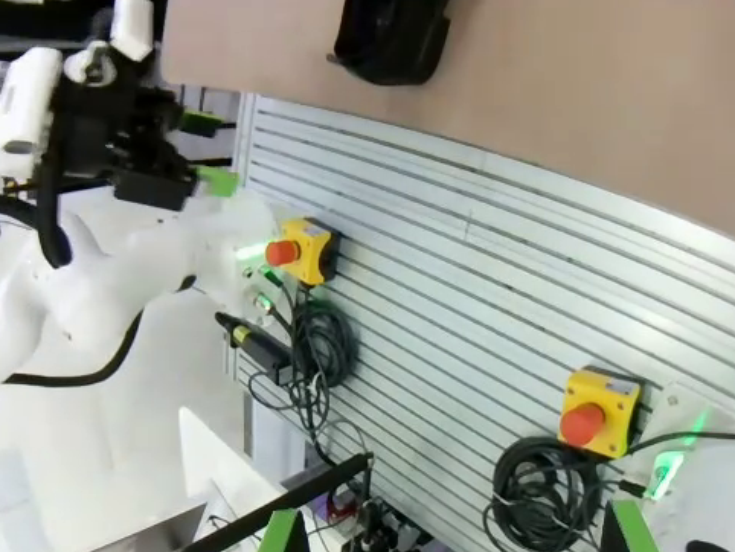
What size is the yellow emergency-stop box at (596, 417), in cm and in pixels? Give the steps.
Physical size ≈ 8.9 cm
Opposite edges: (589, 451), (608, 370)
Apparent size = √((608 − 589)² + (451 − 370)²) = 83 px
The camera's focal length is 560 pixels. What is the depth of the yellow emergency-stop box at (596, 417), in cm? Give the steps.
Distance from the camera = focal length × physical size ÷ apparent size = 560 × 8.9 ÷ 83 = 60.0 cm
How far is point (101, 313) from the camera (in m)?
0.610
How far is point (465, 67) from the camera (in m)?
0.458
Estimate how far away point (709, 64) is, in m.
0.337
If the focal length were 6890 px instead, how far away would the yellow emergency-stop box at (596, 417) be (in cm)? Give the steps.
Distance from the camera = focal length × physical size ÷ apparent size = 6890 × 8.9 ÷ 83 = 738.8 cm
